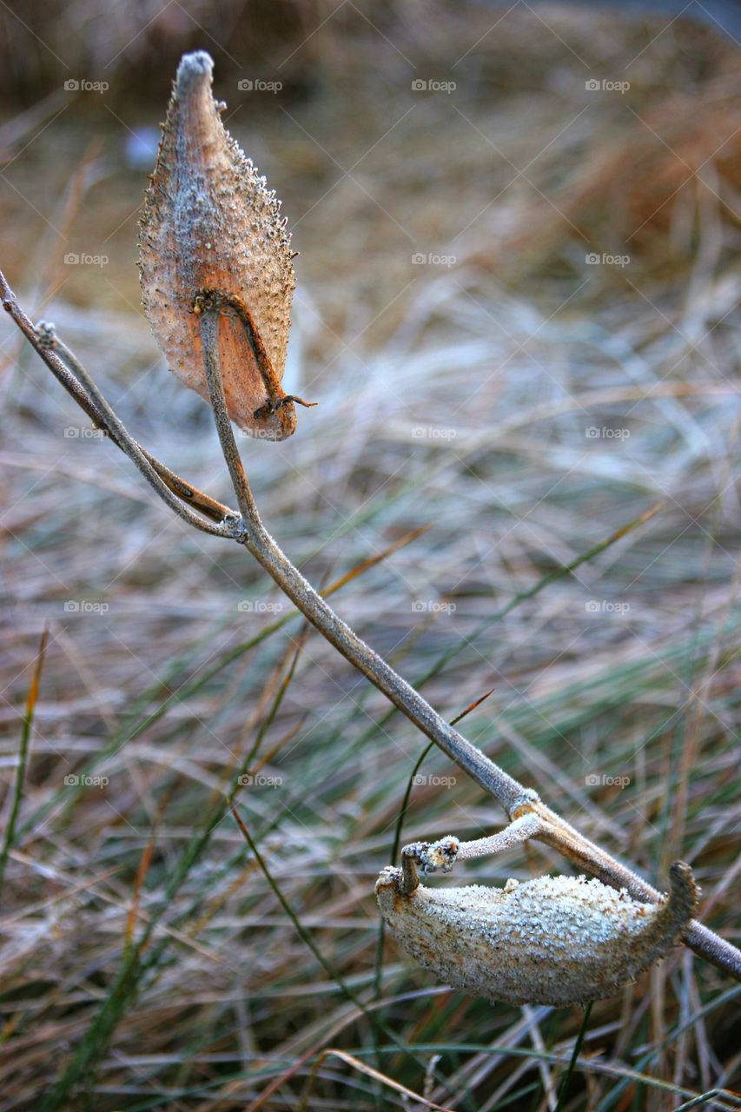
(1) What depth would a depth sensor at the camera report for the orange dried pod at x=216, y=257? Report lengths in inches. Leave out the unit.
Solution: 11.2
(2) Between point x=186, y=292 and the orange dried pod at x=216, y=257, what's the distance? Report lengths in inches. Leave out the unit.
Solution: 0.4
(3) what depth is point x=176, y=158 at
Report lengths in inches. Leave out the unit.
Solution: 11.0
(4) how far point x=176, y=158 from point x=181, y=180
Report lengths in inches. Leave out the unit.
Solution: 0.2
(5) Checking: how far is point x=245, y=381 from my camera right now? Report lengths in inches. Leave out the unit.
Solution: 12.1
(6) Tell me how far into the scene point x=181, y=180 sits, measured from the camera. Report lengths in inches. Leave out the unit.
Solution: 11.0
(7) Work out how far point x=186, y=292 is from the camera's viewpoint. Report lengths in inches. Leave out the unit.
Solution: 11.3
